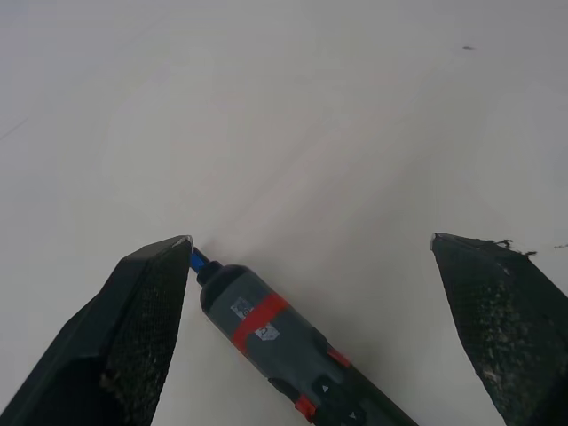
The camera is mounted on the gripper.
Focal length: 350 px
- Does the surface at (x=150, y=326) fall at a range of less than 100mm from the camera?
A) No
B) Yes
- B)
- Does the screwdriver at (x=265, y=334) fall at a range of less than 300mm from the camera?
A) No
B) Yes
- B)
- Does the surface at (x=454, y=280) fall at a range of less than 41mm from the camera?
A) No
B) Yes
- A)
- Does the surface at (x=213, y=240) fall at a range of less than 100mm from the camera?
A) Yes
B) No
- B)
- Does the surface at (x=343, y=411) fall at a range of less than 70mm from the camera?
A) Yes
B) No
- B)
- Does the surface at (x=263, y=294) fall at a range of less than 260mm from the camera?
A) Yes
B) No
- A)
